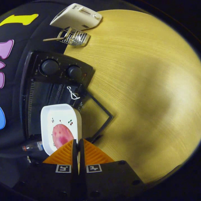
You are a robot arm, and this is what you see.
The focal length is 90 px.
- The wooden table near (149, 83) is it farther from camera than the surface at (116, 124)?
= Nope
- ok so the surface at (94, 167) and the surface at (142, 150), which one is further away from the camera in this shot
= surface at (142, 150)
- Work out how far the surface at (60, 50) is from the camera's viewpoint. Use cm. Digits only.
= 47.4
